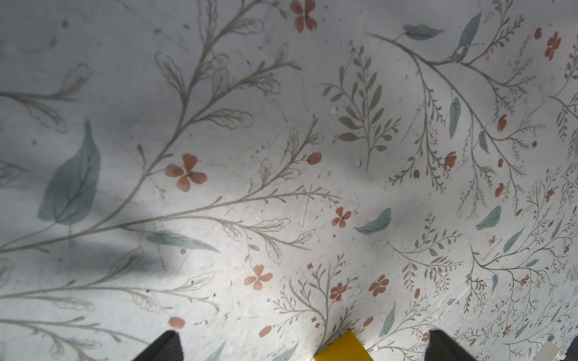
| pixel (501, 323) depth (from camera) | 29.2 cm. |
| Euclidean distance pixel (518, 239) to pixel (300, 83) | 28.1 cm. |
| distance from camera to pixel (441, 156) | 16.4 cm. |
| pixel (351, 183) distance from lens | 14.0 cm. |
| pixel (300, 83)-pixel (518, 239) closer to camera | Pixel (300, 83). |
| pixel (372, 259) depth (from camera) | 16.5 cm. |
